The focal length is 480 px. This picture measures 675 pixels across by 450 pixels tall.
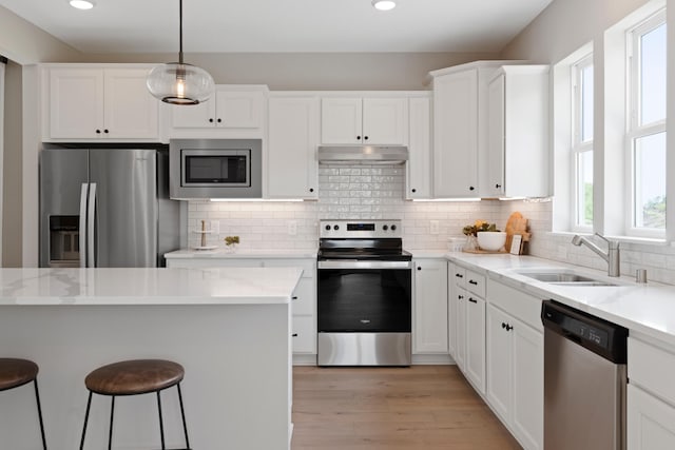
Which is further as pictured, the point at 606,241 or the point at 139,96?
the point at 139,96

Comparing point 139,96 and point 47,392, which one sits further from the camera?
point 139,96

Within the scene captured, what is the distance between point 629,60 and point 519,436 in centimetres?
214

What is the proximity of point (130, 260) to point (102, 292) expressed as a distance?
1.91m

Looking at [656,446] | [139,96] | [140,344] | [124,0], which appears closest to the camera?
[656,446]

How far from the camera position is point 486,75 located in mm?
3855

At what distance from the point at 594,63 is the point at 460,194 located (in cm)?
143

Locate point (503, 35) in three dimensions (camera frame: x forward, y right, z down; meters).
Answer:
(4.04, 1.41, -1.61)

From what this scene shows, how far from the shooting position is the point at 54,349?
2.21 metres

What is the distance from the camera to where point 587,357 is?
1734mm

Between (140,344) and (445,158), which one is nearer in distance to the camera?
(140,344)

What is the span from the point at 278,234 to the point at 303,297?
0.81m

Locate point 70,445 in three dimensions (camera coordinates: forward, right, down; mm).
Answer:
(2250, -1265, 1043)

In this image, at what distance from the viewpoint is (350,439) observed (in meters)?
2.64

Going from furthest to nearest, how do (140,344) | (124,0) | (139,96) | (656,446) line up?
(139,96) → (124,0) → (140,344) → (656,446)

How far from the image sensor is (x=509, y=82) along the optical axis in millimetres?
3486

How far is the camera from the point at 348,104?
13.6 feet

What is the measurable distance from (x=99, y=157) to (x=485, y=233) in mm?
3173

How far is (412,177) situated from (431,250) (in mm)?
734

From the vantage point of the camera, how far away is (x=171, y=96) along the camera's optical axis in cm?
222

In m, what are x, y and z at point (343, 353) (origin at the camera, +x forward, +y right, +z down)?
(3.91, 0.05, 1.06)

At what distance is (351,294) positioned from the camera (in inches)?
153

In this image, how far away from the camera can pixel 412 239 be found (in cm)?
449
